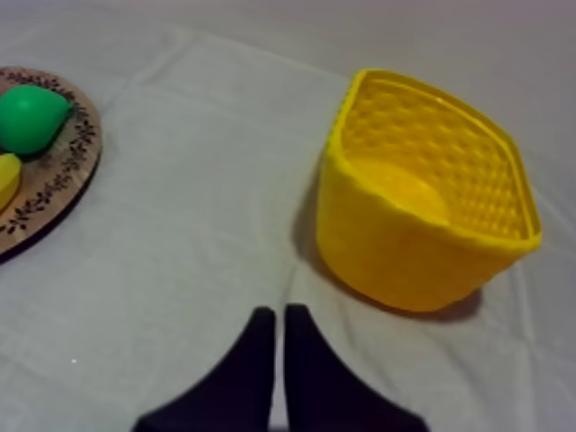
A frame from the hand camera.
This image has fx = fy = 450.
Q: Which of point (1, 62) and point (417, 274) is the camera farther from?
A: point (1, 62)
Q: How big is the depth gap between point (558, 159) and point (5, 192) (cm)? Round it.
A: 33
Q: Measure point (5, 192) to point (1, 62), straight line. Report lengths in cm. Round it.
A: 27
Q: Which of these is closer to the viewer: point (70, 199) or point (52, 81)?
A: point (70, 199)
Q: Give me the depth of point (355, 153). Report lengths in cm. Round it.
A: 46
Q: What is the distance between point (52, 81) and point (70, 199), measured point to point (cm)? Round it.
A: 19
